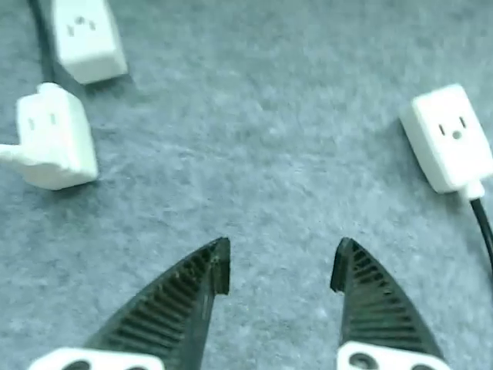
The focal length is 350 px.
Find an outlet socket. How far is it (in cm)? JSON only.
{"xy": [451, 139], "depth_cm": 17.3}
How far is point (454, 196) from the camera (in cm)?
18.9
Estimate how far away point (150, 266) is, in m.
0.18
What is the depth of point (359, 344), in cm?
7.8
